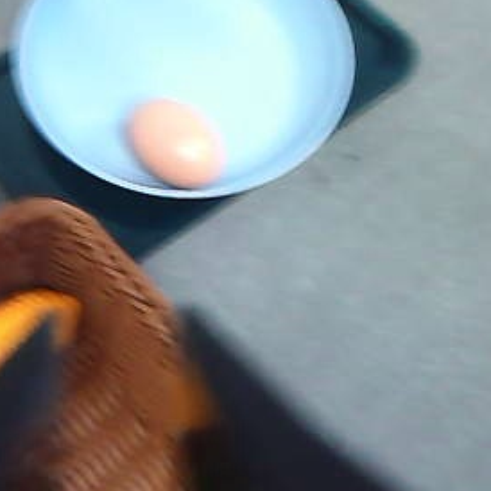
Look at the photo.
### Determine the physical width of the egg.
approximately 0.044m

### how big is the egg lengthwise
approximately 0.063m

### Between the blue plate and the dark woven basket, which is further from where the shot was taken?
the blue plate

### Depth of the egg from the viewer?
approximately 0.456m

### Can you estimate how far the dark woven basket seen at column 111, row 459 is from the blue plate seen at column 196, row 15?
approximately 0.286m

